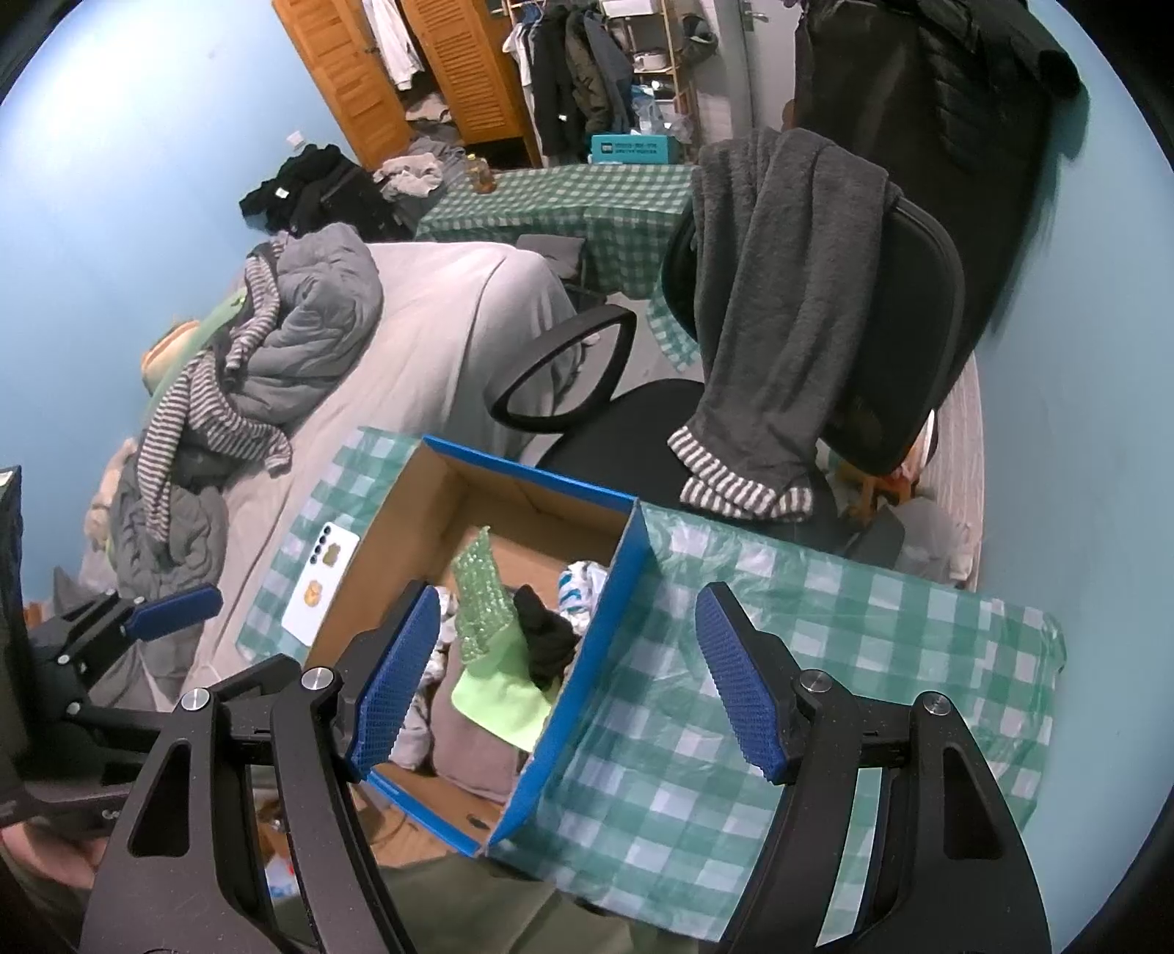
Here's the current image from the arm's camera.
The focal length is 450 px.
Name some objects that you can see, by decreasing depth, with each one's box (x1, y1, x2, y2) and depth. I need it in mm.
- teal box: [591, 134, 679, 164], 1505 mm
- black jacket: [239, 144, 357, 236], 1425 mm
- light green cloth: [144, 287, 247, 423], 1185 mm
- gray blanket: [229, 223, 383, 426], 968 mm
- striped cloth: [136, 238, 292, 545], 872 mm
- striped cloth: [668, 426, 814, 520], 657 mm
- white smartphone: [281, 522, 360, 647], 504 mm
- blue cardboard box: [318, 437, 650, 855], 466 mm
- dark gray towel: [669, 129, 900, 519], 433 mm
- black office chair: [485, 198, 963, 565], 388 mm
- light green cloth: [452, 528, 558, 752], 356 mm
- green bubble wrap: [452, 527, 517, 666], 340 mm

